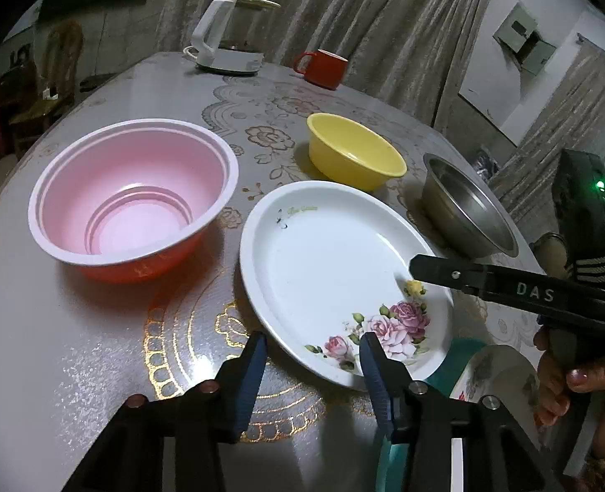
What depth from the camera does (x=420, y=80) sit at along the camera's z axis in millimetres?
1347

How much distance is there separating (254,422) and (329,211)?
0.15m

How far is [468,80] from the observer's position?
161.2cm

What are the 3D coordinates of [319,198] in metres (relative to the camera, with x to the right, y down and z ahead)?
(0.012, -0.036, 0.191)

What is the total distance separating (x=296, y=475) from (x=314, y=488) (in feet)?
0.04

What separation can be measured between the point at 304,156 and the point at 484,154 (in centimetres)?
275.5

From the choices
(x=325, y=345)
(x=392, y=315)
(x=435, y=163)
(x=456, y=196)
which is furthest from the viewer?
(x=456, y=196)

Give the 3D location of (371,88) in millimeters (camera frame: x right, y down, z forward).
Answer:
(478, -1149, 1552)

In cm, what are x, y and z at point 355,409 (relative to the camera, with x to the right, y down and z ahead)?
(2.9, 9.0, 11.9)

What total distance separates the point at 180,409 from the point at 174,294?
0.257 feet

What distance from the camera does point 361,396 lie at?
12.6cm

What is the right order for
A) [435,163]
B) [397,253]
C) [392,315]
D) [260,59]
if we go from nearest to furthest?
[392,315], [397,253], [435,163], [260,59]

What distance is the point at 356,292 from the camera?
16.5 centimetres

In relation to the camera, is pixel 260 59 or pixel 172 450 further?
pixel 260 59

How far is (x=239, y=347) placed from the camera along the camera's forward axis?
4.81 inches

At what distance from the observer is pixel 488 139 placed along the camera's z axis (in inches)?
82.20

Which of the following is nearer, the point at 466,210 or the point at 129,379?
the point at 129,379

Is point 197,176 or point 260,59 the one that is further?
point 260,59

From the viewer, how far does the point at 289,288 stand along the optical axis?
14.8 cm

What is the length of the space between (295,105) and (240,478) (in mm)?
445

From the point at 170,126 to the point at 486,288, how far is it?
206 millimetres

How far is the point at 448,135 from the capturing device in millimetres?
2079

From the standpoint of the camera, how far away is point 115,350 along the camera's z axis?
95mm
